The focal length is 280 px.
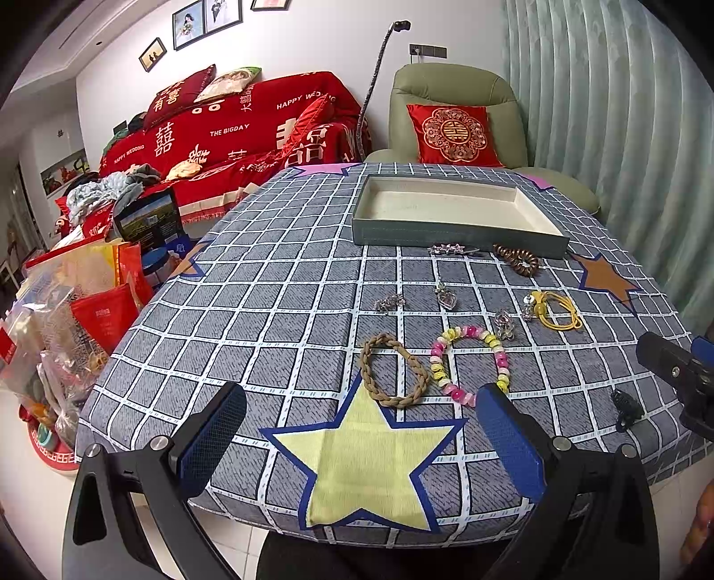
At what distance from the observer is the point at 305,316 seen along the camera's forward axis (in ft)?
0.814

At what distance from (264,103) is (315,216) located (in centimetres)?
160.2

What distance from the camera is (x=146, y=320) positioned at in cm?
24.1

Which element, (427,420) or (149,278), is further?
(149,278)

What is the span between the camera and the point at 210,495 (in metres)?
0.127

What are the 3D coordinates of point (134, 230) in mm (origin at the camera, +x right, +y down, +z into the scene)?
(-582, -193, 514)

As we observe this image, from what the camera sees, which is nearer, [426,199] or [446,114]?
[426,199]

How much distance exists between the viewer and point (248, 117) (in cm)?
139.3

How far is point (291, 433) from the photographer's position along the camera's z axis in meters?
0.163

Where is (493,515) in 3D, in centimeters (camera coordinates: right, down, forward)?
(7.8, 12.4, 11.2)

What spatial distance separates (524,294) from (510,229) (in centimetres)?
8.8

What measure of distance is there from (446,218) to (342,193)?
8.32 inches

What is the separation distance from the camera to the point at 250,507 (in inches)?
4.93

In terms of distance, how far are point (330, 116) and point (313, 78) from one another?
1.578 feet

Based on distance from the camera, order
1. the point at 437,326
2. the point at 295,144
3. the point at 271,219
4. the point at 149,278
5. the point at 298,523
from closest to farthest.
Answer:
the point at 298,523
the point at 437,326
the point at 271,219
the point at 149,278
the point at 295,144

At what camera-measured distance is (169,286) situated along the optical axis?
0.287 meters

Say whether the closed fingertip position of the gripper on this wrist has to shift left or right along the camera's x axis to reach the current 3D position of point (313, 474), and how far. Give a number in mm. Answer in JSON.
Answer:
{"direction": "left", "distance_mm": 28}

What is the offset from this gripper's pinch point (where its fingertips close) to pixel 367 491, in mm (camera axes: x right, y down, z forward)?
(5, 73, 3)

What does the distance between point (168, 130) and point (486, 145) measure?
2186mm

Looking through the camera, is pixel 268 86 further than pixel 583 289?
Yes

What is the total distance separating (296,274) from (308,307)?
0.193 feet

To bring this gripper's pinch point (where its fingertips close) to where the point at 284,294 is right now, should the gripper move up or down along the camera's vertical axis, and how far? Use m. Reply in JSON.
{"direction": "up", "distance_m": 0.046}

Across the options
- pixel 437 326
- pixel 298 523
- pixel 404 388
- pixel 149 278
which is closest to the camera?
pixel 298 523

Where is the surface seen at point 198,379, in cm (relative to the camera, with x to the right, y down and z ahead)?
(-13.4, 6.1, 19.5)

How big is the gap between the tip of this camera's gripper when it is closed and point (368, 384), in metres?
0.060

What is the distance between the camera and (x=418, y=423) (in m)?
0.167

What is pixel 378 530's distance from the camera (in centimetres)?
11.7
